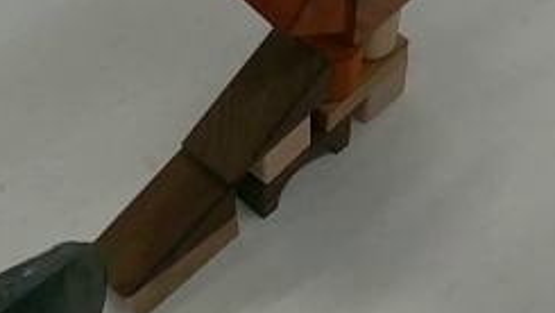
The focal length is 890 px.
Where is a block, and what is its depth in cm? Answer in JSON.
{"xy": [282, 82], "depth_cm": 36.4}
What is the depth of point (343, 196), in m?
0.43
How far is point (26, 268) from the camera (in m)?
0.13
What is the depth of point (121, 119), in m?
0.44
